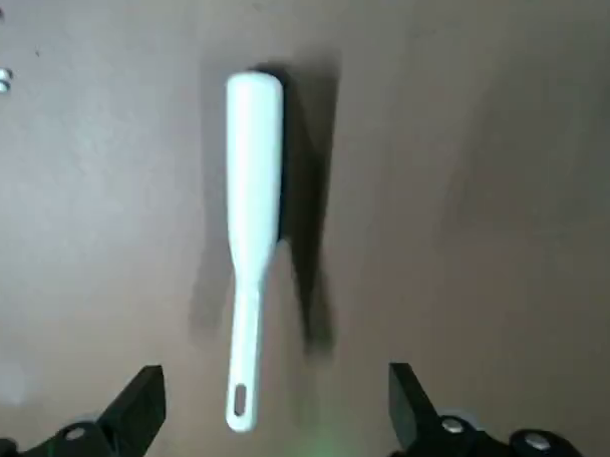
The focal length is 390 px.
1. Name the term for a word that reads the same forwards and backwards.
A palindrome
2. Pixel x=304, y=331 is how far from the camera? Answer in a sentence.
From the viewpoint of this photo, pixel x=304, y=331 is 0.385 meters away.
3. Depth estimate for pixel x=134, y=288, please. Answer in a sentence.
Pixel x=134, y=288 sits 0.382 meters from the camera.
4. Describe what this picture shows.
A white object with a long handle, which looks like a brush, lies on a plain brownish surface and casts a dark shadow, with two black gripper fingers at the bottom edge.
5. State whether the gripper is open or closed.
The gripper is open, with its two black fingers spread wide apart.
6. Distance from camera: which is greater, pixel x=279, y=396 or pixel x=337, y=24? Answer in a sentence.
When pixel x=279, y=396 and pixel x=337, y=24 are compared by camera distance, the farther is pixel x=279, y=396.
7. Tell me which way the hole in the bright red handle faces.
The handle is white, not red, and the hole at its end faces up toward the camera.
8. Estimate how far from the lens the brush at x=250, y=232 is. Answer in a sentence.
The depth at the brush at x=250, y=232 is 0.292 meters.
